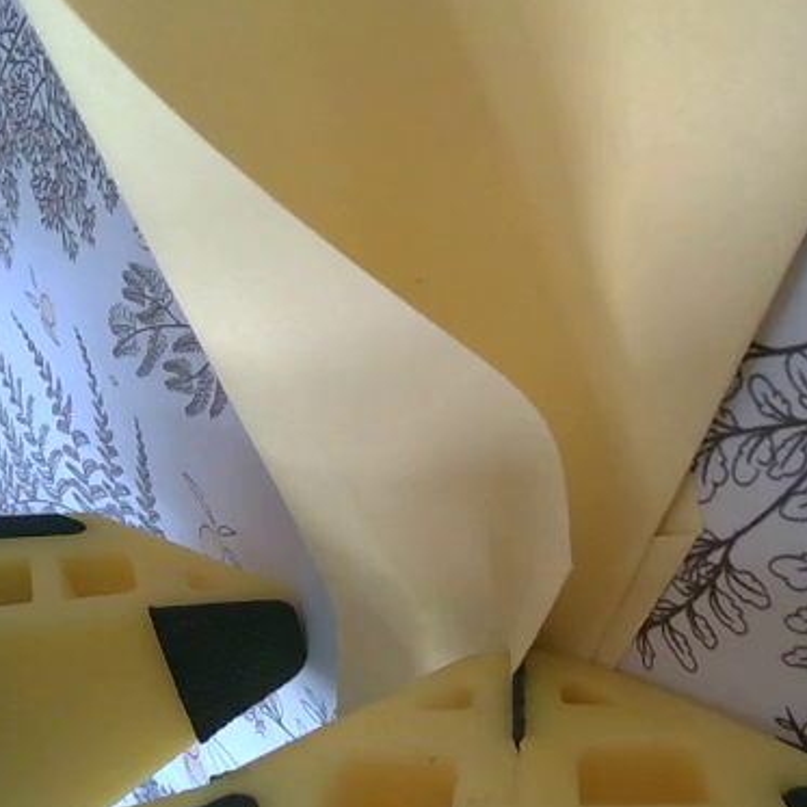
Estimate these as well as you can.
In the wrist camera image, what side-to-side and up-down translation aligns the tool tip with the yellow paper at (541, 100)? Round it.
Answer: right by 0.00 meters, up by 0.06 meters
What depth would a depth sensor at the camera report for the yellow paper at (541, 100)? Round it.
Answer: approx. 0.07 meters
